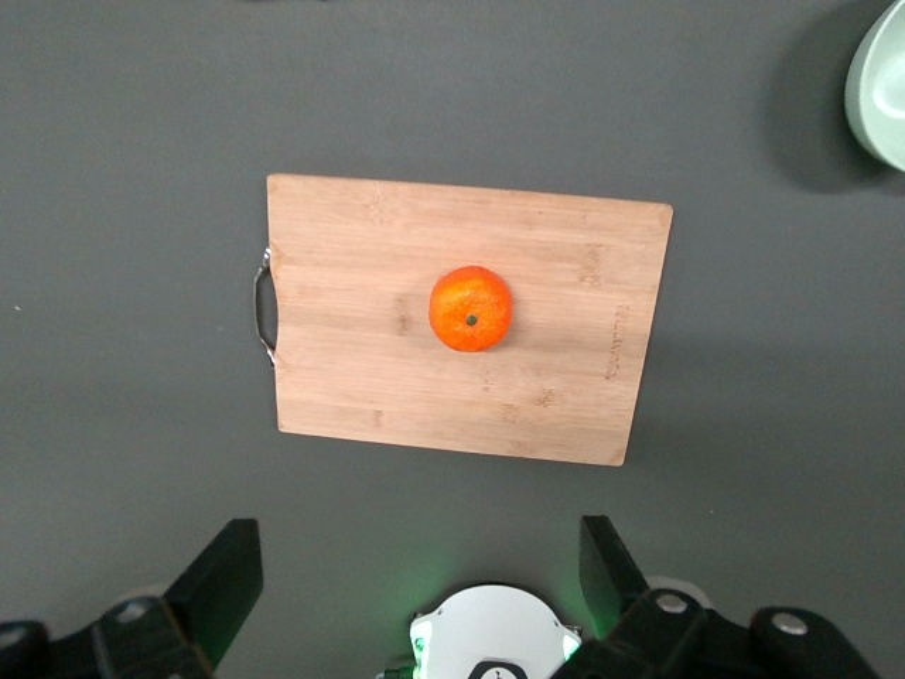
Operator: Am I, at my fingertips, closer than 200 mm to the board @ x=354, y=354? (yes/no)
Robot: No.
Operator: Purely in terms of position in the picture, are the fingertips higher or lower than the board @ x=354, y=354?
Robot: Lower.
